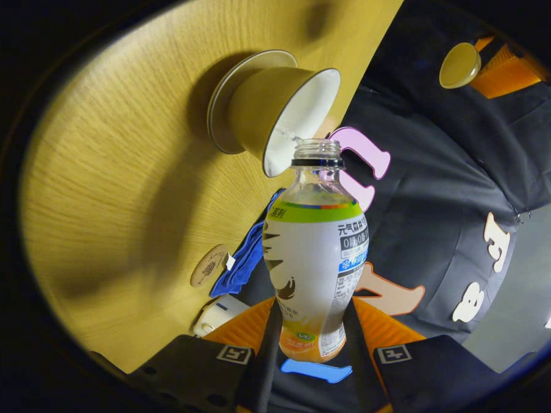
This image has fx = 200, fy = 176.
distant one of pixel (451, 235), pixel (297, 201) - pixel (451, 235)
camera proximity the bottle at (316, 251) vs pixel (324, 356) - the bottle at (316, 251)
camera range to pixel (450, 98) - 0.43 m
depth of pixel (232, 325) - 0.09 m
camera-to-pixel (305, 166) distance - 0.09 m
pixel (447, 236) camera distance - 0.53 m
